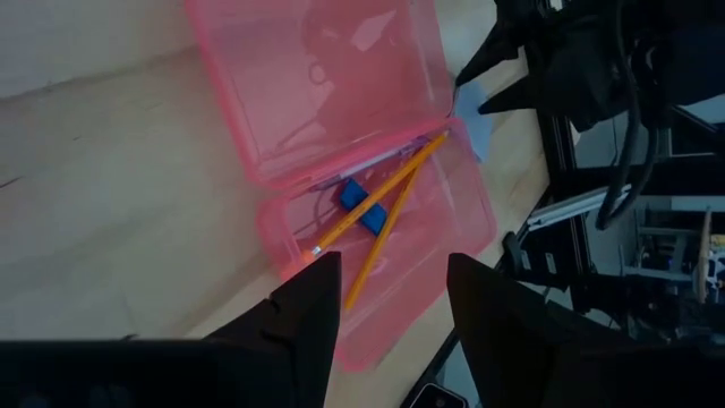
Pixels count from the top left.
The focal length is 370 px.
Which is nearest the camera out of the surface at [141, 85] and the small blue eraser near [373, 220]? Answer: The nearer one is the surface at [141, 85].
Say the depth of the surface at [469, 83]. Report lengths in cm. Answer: Roughly 41.1 cm from the viewpoint.
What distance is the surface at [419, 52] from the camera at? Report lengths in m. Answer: It's 0.343 m away.
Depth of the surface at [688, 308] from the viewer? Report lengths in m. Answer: Maybe 0.555 m.
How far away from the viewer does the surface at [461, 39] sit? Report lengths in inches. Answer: The depth is 15.8 in.
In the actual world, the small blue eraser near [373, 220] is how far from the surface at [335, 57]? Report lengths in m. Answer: It comes to 0.128 m.
